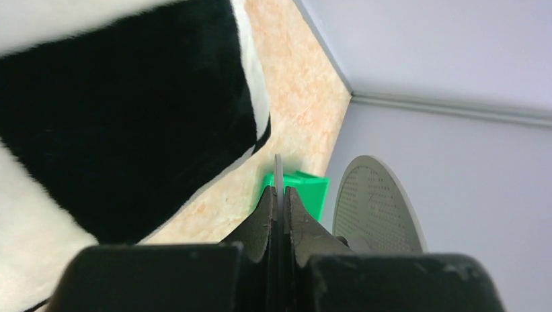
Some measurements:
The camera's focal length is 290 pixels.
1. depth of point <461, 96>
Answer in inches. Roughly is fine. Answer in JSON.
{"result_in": 29}
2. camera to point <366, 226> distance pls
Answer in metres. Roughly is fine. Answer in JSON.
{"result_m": 0.19}
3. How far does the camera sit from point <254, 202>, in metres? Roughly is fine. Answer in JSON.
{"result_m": 0.61}
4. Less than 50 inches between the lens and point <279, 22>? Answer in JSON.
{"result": true}
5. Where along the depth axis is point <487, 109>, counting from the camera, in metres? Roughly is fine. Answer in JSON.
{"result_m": 0.74}
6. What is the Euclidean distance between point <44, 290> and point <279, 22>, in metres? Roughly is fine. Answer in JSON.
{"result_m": 0.52}
